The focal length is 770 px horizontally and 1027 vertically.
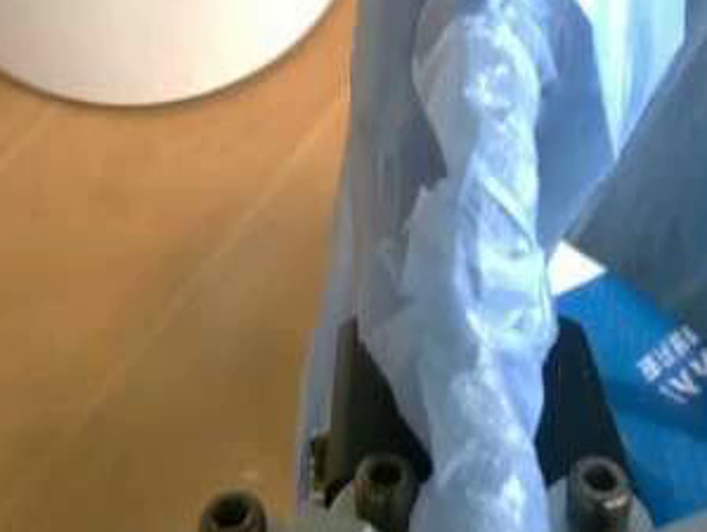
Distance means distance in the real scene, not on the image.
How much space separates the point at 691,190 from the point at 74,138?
0.420 metres

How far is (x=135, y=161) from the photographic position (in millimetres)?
522

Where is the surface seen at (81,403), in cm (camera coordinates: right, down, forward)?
(-15.9, 6.1, 45.7)

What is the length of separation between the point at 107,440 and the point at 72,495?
0.029 metres

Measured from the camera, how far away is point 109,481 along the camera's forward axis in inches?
17.36

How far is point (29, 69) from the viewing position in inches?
20.41

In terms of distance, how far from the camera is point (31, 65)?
1.690ft

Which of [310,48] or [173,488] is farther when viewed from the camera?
[310,48]

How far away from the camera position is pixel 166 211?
51.0 centimetres

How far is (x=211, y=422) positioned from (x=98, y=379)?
0.233 feet

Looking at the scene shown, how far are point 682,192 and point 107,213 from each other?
0.380m

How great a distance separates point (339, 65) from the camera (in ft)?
1.843

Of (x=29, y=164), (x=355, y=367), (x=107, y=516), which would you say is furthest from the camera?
(x=29, y=164)

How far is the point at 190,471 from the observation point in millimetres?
446

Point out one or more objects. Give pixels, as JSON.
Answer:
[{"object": "printed blue wrapper", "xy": [701, 422]}, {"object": "blue bag", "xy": [466, 362]}]

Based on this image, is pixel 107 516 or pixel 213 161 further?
pixel 213 161

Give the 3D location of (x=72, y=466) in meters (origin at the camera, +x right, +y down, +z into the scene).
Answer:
(-0.160, 0.086, 0.442)

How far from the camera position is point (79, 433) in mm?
450
